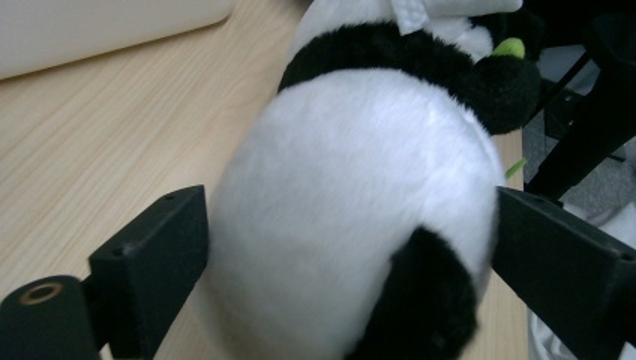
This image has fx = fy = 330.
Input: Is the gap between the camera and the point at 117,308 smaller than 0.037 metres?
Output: no
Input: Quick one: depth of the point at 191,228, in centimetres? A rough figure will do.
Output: 9 centimetres
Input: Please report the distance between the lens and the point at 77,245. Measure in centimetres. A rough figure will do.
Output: 20 centimetres
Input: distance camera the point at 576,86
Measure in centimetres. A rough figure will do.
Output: 132 centimetres
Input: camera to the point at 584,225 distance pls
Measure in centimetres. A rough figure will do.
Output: 7 centimetres
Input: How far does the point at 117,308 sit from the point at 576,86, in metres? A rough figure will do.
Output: 1.71 metres
